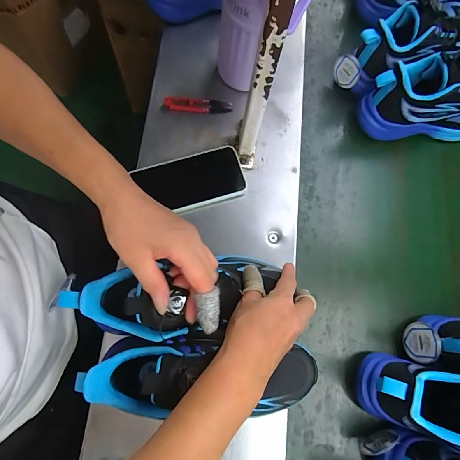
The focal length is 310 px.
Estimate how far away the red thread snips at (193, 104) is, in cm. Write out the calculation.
Opposite edges: (162, 103), (232, 108)
Physical size ≈ 10.7 cm
Apparent size = √((232 − 162)² + (108 − 103)²) = 70 px
Depth = focal length × physical size ÷ apparent size = 310 × 10.7 ÷ 70 = 47.4 cm
